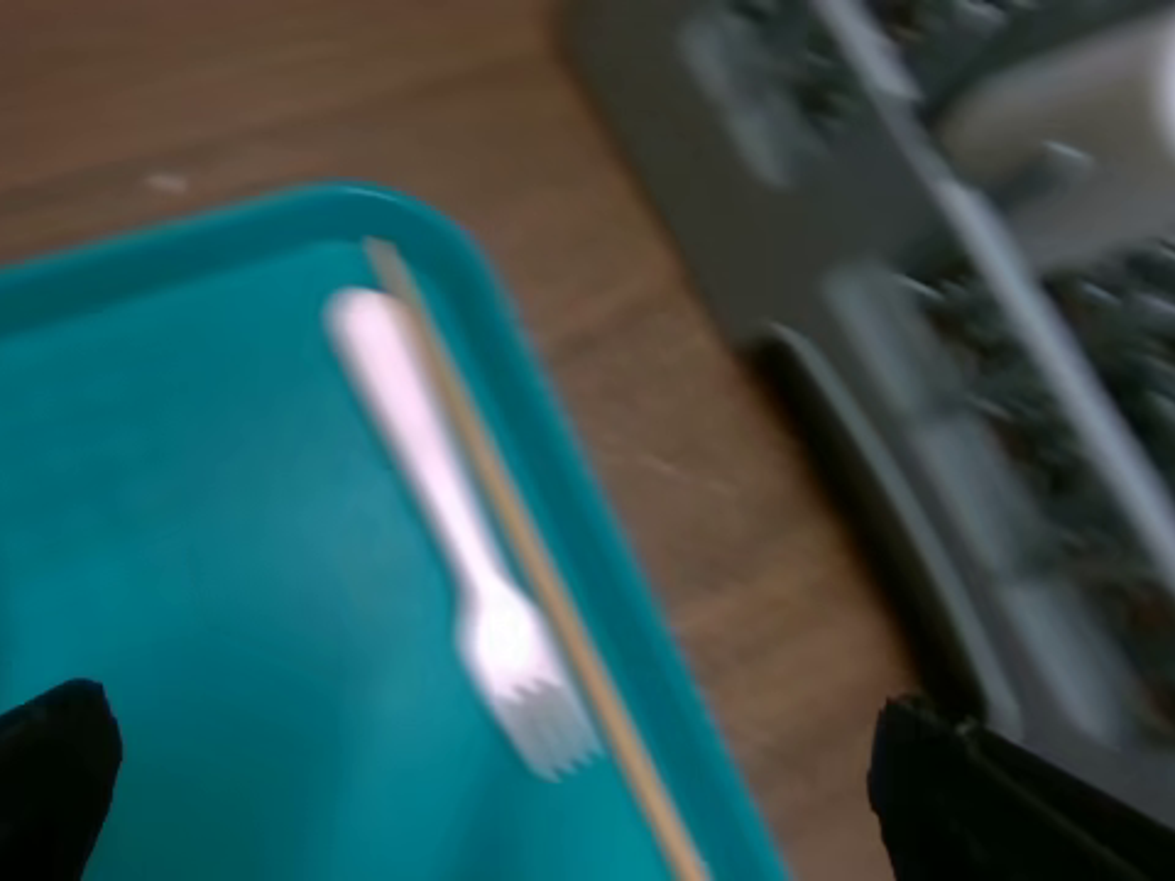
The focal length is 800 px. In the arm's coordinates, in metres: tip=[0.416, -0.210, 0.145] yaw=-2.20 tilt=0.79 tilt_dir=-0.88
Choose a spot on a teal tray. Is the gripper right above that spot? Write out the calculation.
Teal tray: pixel (89, 402)
Where the gripper would land: (372, 701)
Gap right in the picture ≈ -0.089 m
Gap up in the picture ≈ 0.085 m
Picture right, in the arm's axes = (cos(yaw), sin(yaw)) = (cos(-2.20), sin(-2.20)) = (-0.589, -0.808)
Picture up, in the arm's axes = (-sin(yaw), cos(yaw)) = (0.808, -0.589)
Move = gap right · picture right + gap up · picture up = -0.089 · (-0.589, -0.808) + 0.085 · (0.808, -0.589) = (0.121, 0.022) m
New position = tip + move = (0.416, -0.210) + (0.121, 0.022) = (0.537, -0.188) m
Distance to move = √(0.121² + 0.022²) = 0.123 m
Lined up (within 0.02 m)? 0.123 ≥ 0.02, so no
